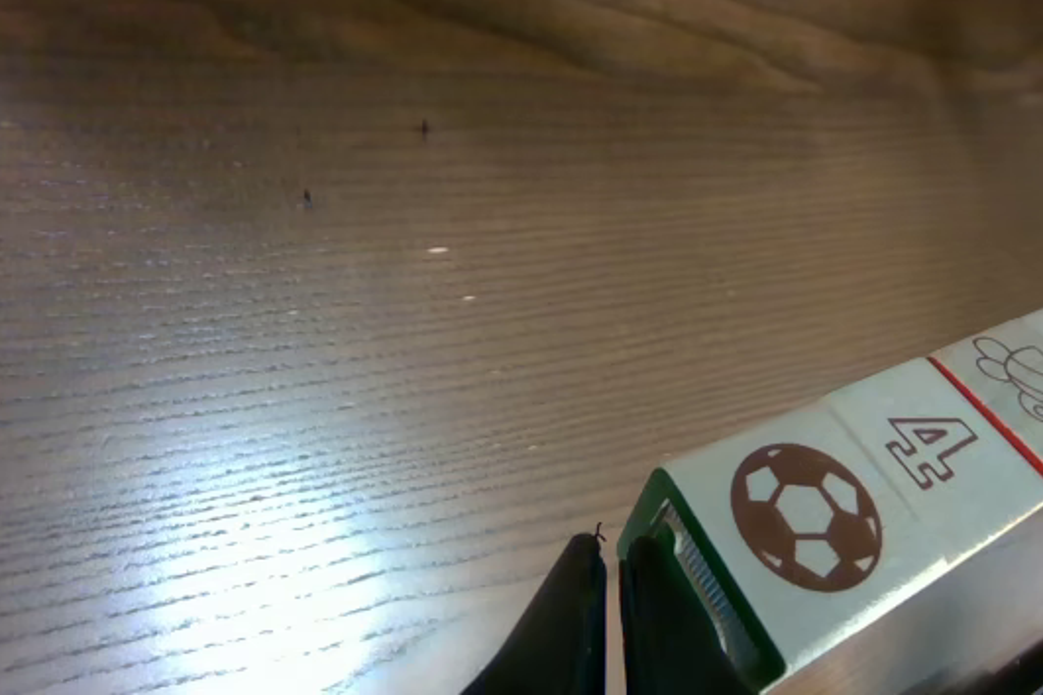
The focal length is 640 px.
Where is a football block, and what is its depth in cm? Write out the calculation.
Location: (818, 515)
Endpoints: (857, 384), (968, 555)
Apparent size = sqrt((968 - 857)^2 + (555 - 384)^2) = 204 px
Actual size ≈ 3.0 cm
Depth = focal length * actual size / apparent size = 640 * 3.0 / 204 = 9.4 cm
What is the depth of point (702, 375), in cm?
25.8
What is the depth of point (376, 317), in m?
0.190
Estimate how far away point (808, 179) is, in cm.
26.5
